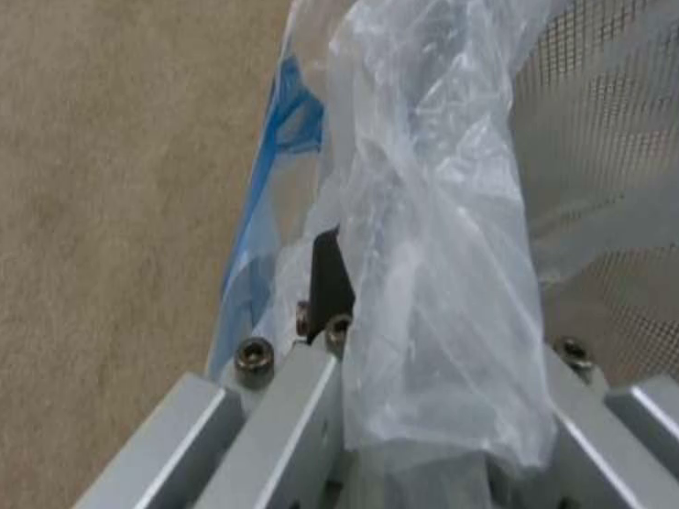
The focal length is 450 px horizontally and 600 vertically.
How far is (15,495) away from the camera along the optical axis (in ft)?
1.38

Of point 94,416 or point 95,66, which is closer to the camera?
point 94,416

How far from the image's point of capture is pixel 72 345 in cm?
44.9

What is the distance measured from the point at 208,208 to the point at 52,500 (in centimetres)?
25.5

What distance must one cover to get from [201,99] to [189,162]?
0.06 meters

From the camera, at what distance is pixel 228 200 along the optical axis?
492mm

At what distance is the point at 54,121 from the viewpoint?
0.50m

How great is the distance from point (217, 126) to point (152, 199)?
3.72 inches

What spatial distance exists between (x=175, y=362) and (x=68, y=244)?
0.499ft

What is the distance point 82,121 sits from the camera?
1.639ft

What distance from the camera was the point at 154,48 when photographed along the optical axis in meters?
0.53

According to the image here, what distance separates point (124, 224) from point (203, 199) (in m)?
0.09

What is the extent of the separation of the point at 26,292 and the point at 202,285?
0.18m

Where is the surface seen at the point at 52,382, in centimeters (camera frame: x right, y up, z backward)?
(-28.4, -9.5, -44.1)

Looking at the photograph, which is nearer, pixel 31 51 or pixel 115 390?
pixel 115 390

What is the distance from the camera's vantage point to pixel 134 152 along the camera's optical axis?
0.50m

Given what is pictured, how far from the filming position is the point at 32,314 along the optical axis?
452mm

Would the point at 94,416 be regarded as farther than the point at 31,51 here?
No

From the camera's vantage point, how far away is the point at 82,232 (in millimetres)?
473

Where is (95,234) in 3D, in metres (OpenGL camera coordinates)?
(-0.261, 0.016, -0.473)

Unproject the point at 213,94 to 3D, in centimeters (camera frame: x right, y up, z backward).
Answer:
(-14.9, 14.2, -51.8)
